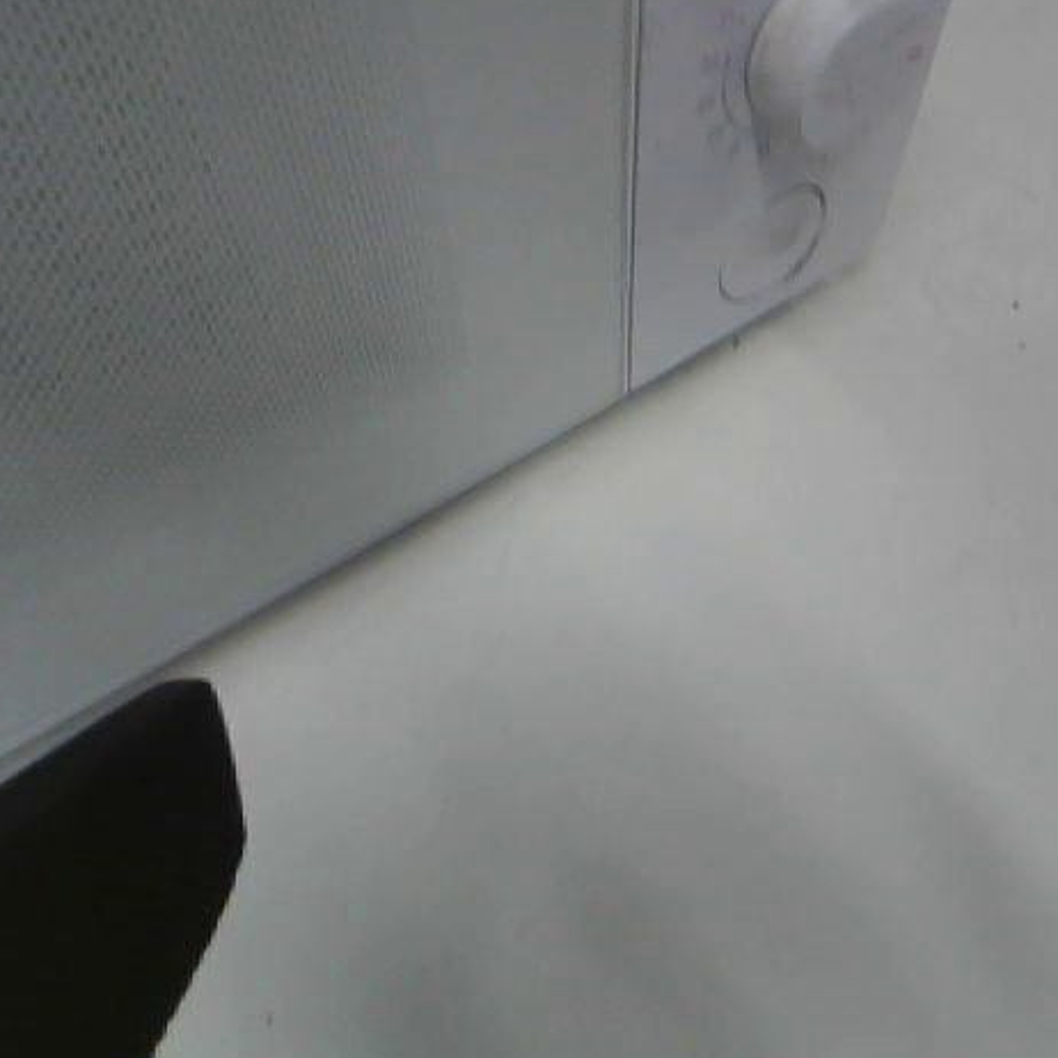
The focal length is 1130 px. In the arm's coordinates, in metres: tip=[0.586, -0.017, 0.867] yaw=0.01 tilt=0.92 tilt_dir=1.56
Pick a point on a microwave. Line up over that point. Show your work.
Microwave: at (408, 188)
Going straight down, the gripper lands at: (659, 987)
Gap right in the image ~ -0.050 m
Gap up in the image ~ 0.118 m
Image right, in the arm's axes = (cos(yaw), sin(yaw)) = (cos(0.01), sin(0.01)) = (1.000, 0.010)
Image up, in the arm's axes = (-sin(yaw), cos(yaw)) = (-0.010, 1.000)
Move = gap right * image right + gap up * image up = -0.050 * (1.000, 0.010) + 0.118 * (-0.010, 1.000) = (-0.051, 0.117) m
New position = tip + move = (0.586, -0.017) + (-0.051, 0.117) = (0.535, 0.100) m
Length of the move = sqrt((-0.051)**2 + 0.117**2) = 0.128 m
Lined up before moving (within 0.02 m)? 0.128 >= 0.02, so no
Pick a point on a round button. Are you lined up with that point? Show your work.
Round button: at (775, 246)
Going straight down, the gripper lands at: (659, 987)
Gap right in the image ~ 0.026 m
Gap up in the image ~ 0.174 m
Image right, in the arm's axes = (cos(yaw), sin(yaw)) = (cos(0.01), sin(0.01)) = (1.000, 0.010)
Image up, in the arm's axes = (-sin(yaw), cos(yaw)) = (-0.010, 1.000)
Move = gap right * image right + gap up * image up = 0.026 * (1.000, 0.010) + 0.174 * (-0.010, 1.000) = (0.024, 0.174) m
New position = tip + move = (0.586, -0.017) + (0.024, 0.174) = (0.610, 0.157) m
Length of the move = sqrt(0.024**2 + 0.174**2) = 0.176 m
Lined up (within 0.02 m)? 0.176 >= 0.02, so no
